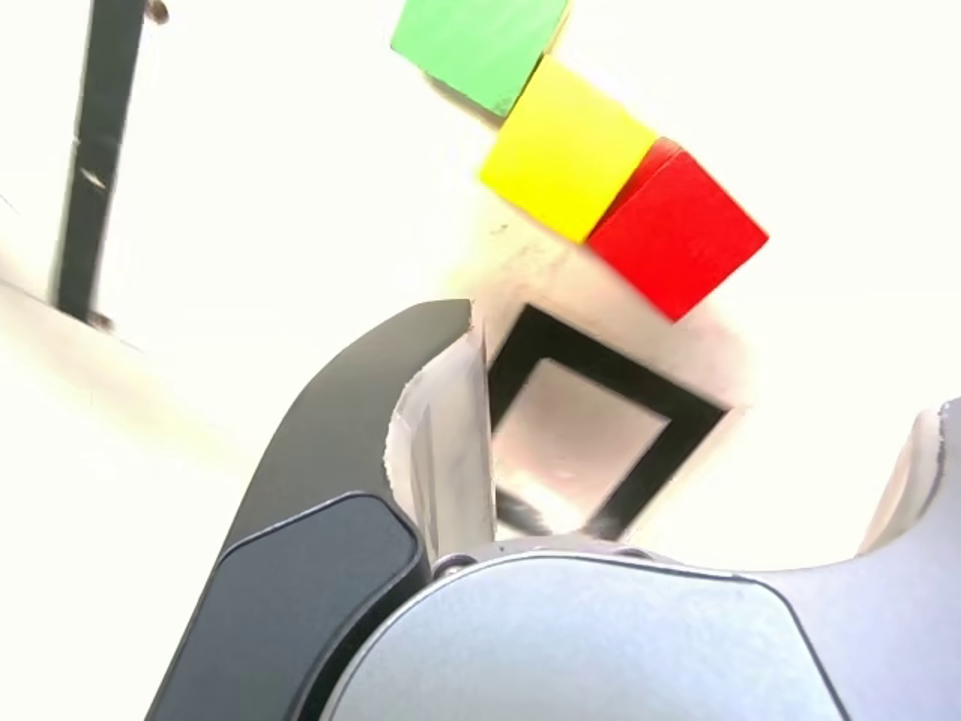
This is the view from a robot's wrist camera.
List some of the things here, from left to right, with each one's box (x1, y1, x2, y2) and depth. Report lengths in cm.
- green cube: [390, 0, 568, 117]; 16.5 cm
- yellow cube: [480, 56, 656, 243]; 17.3 cm
- red cube: [587, 138, 767, 320]; 17.8 cm

